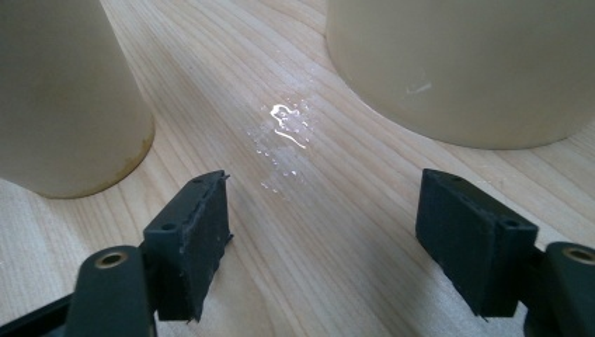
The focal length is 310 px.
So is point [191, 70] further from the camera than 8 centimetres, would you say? Yes
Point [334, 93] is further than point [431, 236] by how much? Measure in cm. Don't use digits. Five centimetres
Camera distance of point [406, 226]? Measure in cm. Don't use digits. Eleven centimetres
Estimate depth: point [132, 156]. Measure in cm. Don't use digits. Eleven centimetres
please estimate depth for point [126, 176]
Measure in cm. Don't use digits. Twelve centimetres
